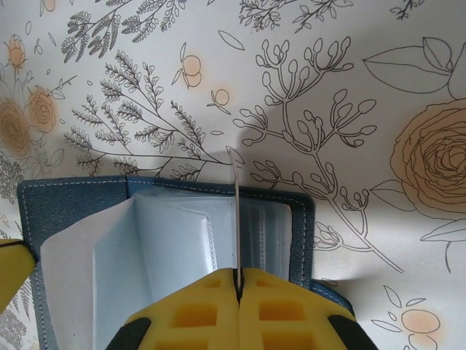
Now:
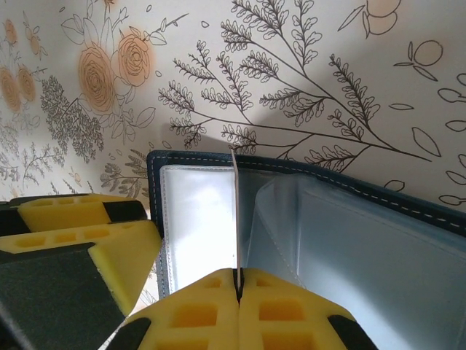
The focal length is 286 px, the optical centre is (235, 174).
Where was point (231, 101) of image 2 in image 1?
[116, 139]
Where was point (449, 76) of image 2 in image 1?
[236, 111]
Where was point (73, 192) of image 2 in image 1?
[2, 234]
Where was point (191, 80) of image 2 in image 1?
[87, 125]
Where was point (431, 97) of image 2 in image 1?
[230, 125]
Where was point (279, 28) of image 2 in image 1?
[137, 84]
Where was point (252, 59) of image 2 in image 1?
[124, 106]
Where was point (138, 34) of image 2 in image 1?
[43, 91]
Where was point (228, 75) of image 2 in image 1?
[111, 119]
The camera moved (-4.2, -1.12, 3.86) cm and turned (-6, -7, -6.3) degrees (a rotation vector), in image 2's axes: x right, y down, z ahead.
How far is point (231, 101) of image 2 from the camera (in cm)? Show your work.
Same point in image 1: (116, 139)
Lens distortion: small
Without the rotation = (116, 139) rotated by (6, 7, 6.3) degrees = (159, 99)
Disparity in x = 159 - 231 = -72 px
Pixels from centre = 159 - 235 = -76 px
Depth = (focal length · move right - pixels from centre · move ahead) / disparity = (286 · (-4.2) - (-76) · 3.86) / (-72) = (-1201.2 - (-293.36)) / (-72) = -907.84 / (-72) = 12.6 cm
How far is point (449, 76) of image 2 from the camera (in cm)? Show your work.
Same point in image 1: (236, 111)
Lens distortion: small
Without the rotation = (236, 111) rotated by (6, 7, 6.3) degrees = (281, 80)
Disparity in x = 281 - 449 = -168 px
Pixels from centre = 281 - 235 = 46 px
Depth = (focal length · move right - pixels from centre · move ahead) / disparity = (286 · (-4.2) - 46 · 3.86) / (-168) = (-1201.2 - 177.56) / (-168) = -1378.76 / (-168) = 8.2 cm
